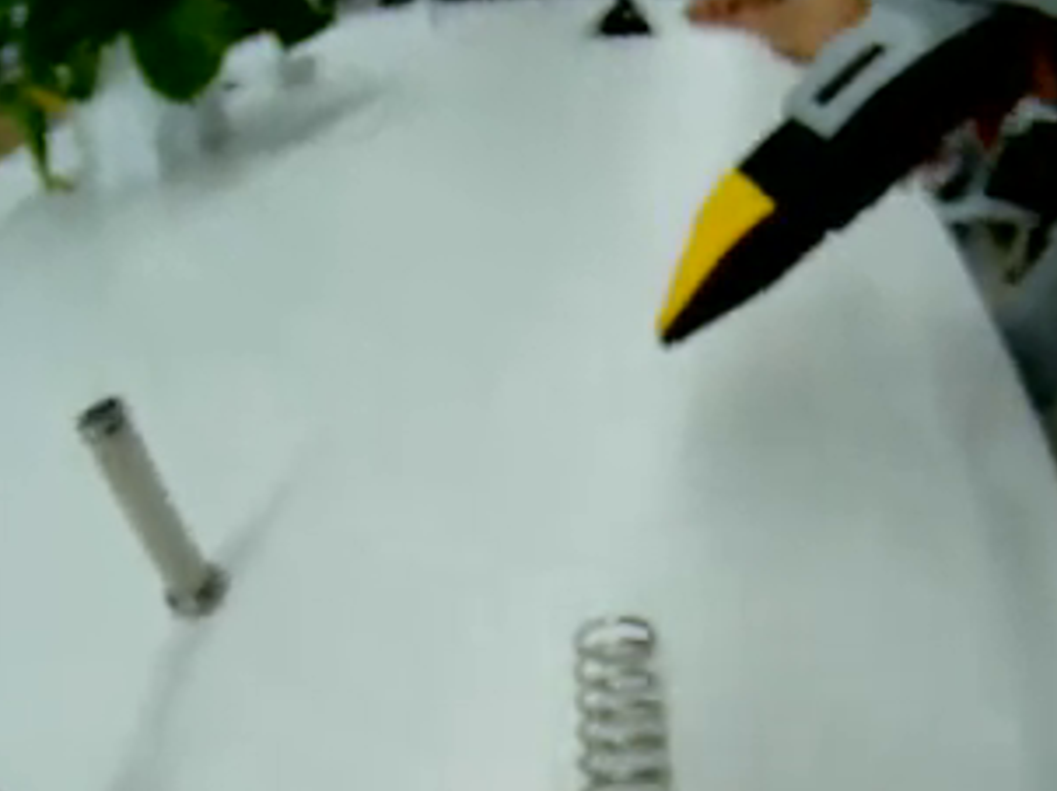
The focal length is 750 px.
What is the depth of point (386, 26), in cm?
112.3
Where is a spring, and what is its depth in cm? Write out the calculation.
Position in the image: (617, 684)
Edge pixels: (579, 761), (667, 753)
Size in the image = √((667 - 579)² + (761 - 753)²) = 88 px
True size ≈ 1.5 cm
Distance = focal length · true size / size in the image = 750 · 1.5 / 88 = 12.8 cm
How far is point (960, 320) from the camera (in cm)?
26.0
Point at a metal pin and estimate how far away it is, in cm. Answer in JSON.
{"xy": [190, 579], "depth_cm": 15.8}
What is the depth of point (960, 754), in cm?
13.3
